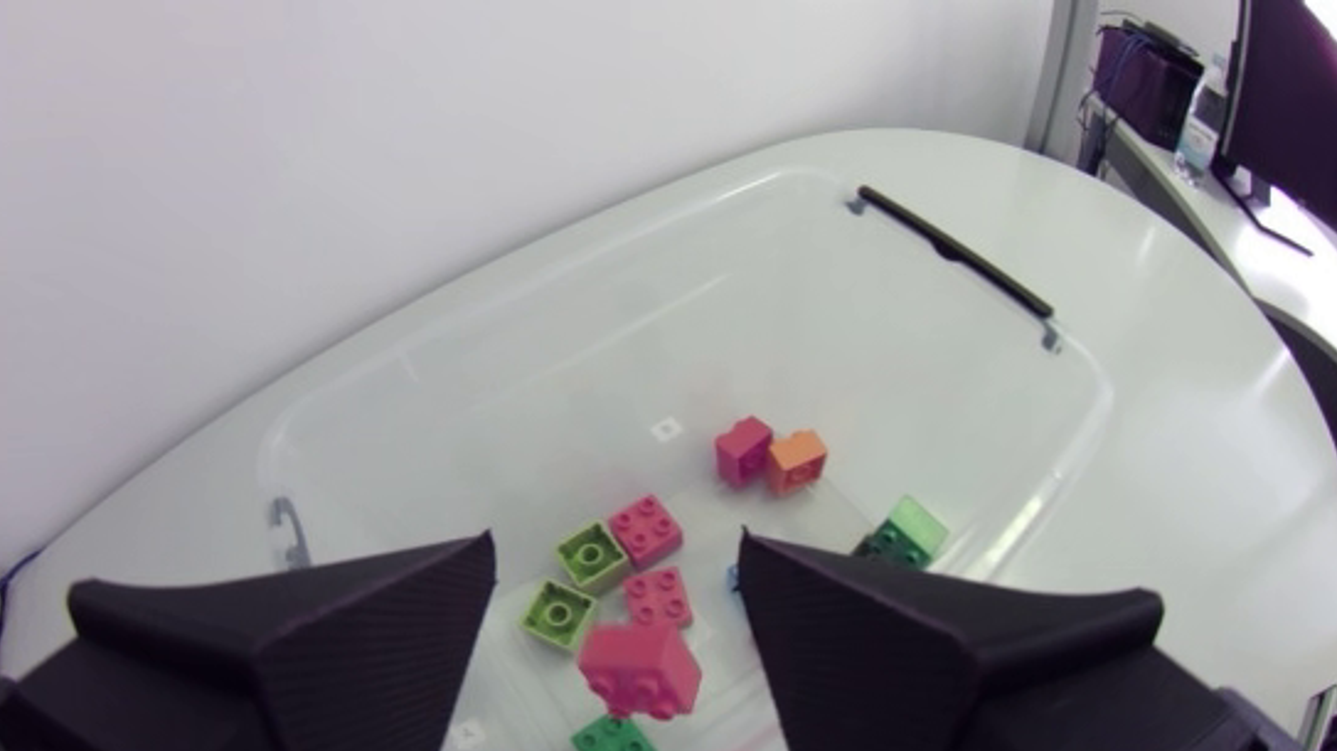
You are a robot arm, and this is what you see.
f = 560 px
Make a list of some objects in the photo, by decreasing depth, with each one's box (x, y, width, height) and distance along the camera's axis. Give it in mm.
pink toy block: [714, 416, 59, 72], 321 mm
orange toy block: [768, 431, 59, 64], 310 mm
lime green toy block: [556, 522, 77, 74], 308 mm
pink toy block: [608, 495, 74, 76], 308 mm
lime green toy block: [522, 581, 76, 72], 293 mm
pink toy block: [623, 566, 69, 62], 284 mm
lime green toy block: [867, 497, 81, 72], 238 mm

